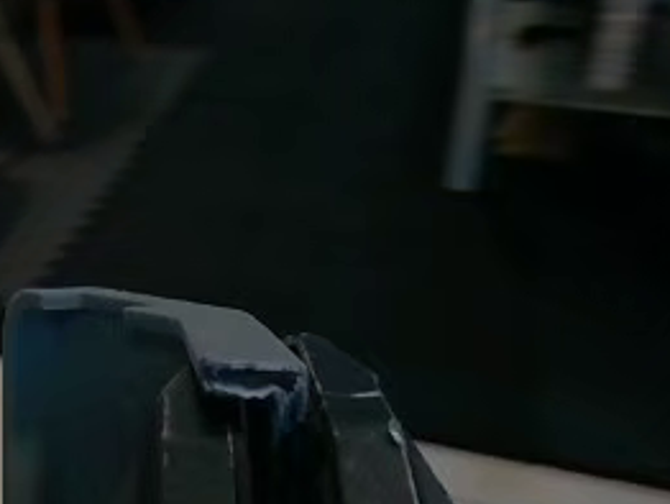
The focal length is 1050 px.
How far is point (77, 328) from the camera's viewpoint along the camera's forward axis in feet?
0.403

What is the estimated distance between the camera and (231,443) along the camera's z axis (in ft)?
0.281

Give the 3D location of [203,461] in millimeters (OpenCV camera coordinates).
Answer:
(-11, 17, 83)

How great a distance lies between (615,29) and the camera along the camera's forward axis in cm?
131.7

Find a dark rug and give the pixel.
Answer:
[172, 195]

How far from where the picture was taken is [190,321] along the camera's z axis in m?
0.111

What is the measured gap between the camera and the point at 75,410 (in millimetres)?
122

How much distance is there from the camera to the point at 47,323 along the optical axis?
0.125 meters

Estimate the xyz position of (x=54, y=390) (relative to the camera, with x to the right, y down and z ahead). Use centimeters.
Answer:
(-3.4, 1.7, 12.4)

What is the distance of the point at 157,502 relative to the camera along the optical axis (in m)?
0.079

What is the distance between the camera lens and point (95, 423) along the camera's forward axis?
0.120 metres
